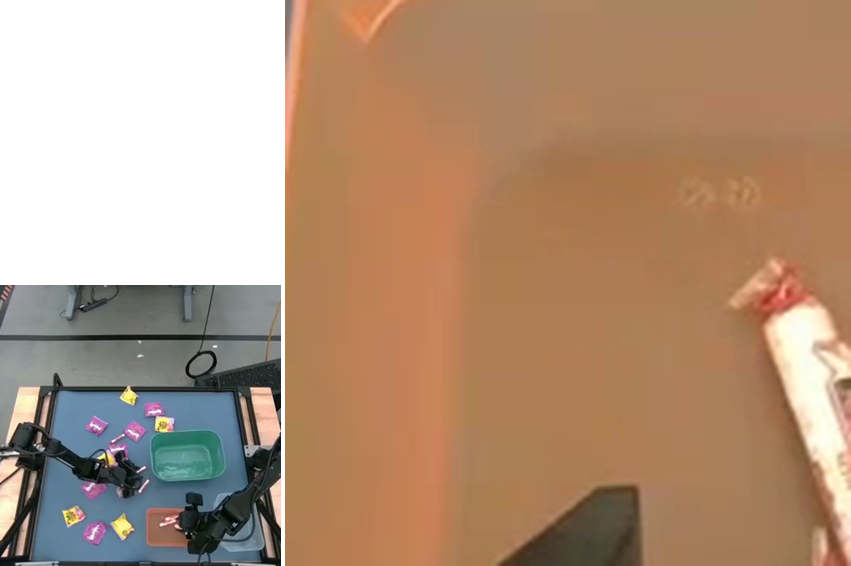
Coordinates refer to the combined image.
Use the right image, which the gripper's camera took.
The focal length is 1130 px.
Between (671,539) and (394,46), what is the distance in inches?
3.72

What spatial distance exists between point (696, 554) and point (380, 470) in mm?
55

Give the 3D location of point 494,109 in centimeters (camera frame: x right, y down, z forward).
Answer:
(-1.3, -3.2, 21.5)

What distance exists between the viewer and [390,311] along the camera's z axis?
0.190 m

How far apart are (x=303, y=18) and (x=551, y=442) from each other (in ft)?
0.273

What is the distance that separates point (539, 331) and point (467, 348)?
0.014 m

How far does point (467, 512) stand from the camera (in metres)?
0.200

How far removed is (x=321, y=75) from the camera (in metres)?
0.169

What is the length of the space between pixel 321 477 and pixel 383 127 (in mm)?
61

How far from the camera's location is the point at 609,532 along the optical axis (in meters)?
0.091

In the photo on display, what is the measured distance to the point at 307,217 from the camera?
6.31 inches

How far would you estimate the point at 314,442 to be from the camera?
15.8cm

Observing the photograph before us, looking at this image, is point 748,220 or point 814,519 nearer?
point 814,519

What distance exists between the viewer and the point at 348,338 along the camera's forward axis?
17.2cm

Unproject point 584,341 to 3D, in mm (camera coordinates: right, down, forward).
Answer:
(4, 11, 210)

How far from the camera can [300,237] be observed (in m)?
0.159

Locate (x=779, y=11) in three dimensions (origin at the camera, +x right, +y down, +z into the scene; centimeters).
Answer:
(3.6, -4.6, 19.0)

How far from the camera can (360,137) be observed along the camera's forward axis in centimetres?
18.1
